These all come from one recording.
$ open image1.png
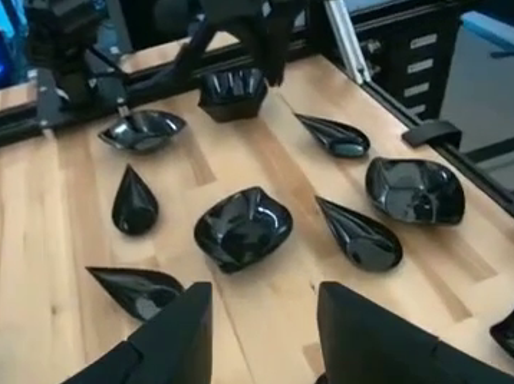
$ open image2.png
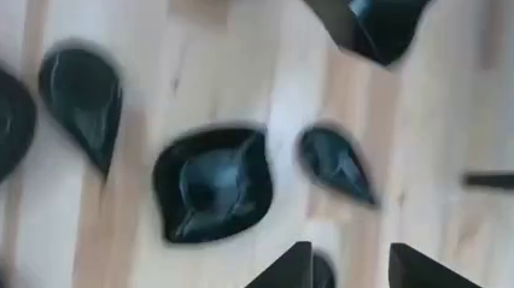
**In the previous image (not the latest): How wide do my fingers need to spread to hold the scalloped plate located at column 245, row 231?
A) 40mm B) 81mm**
B) 81mm

